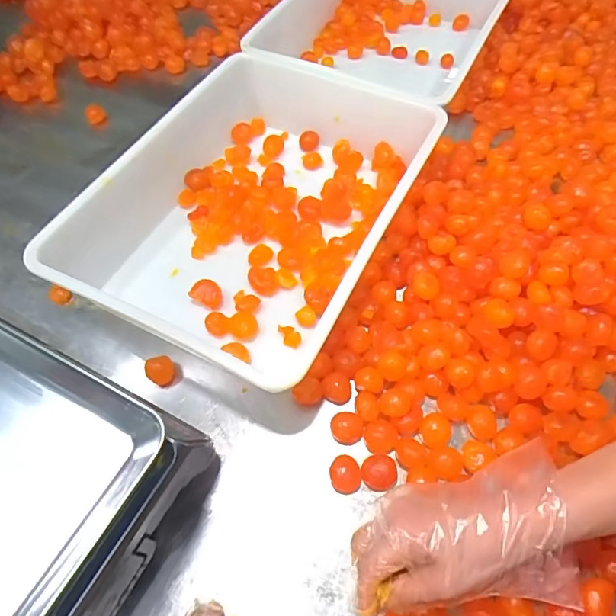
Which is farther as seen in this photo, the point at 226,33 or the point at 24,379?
the point at 226,33

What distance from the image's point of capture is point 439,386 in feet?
1.539

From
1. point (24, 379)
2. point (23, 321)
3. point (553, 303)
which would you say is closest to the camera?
point (24, 379)

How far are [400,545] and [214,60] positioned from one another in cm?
77.3

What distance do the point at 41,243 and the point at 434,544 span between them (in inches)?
17.21

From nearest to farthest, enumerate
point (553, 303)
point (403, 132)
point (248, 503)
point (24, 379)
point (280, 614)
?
1. point (24, 379)
2. point (280, 614)
3. point (248, 503)
4. point (553, 303)
5. point (403, 132)

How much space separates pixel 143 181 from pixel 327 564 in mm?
458

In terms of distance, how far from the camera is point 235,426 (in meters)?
0.461

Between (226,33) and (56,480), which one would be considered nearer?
(56,480)

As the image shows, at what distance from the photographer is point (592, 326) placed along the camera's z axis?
46.6 cm

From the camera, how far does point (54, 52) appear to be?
76.5 centimetres

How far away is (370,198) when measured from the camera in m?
0.605

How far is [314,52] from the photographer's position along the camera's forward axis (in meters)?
0.775

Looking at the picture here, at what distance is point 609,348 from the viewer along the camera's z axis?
0.470 m

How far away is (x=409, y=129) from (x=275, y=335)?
1.093 ft

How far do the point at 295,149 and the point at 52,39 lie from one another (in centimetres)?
48.1

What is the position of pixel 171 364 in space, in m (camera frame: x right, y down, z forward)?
(-0.141, 0.059, 0.480)

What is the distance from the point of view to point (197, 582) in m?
0.384

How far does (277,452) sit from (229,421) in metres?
0.058

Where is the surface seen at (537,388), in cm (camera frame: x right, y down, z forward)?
(22.1, 7.7, 44.7)

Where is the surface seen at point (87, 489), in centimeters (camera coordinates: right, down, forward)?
(-14.5, 11.9, 30.4)

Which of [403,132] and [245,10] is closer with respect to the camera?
[403,132]

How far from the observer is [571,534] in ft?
1.062
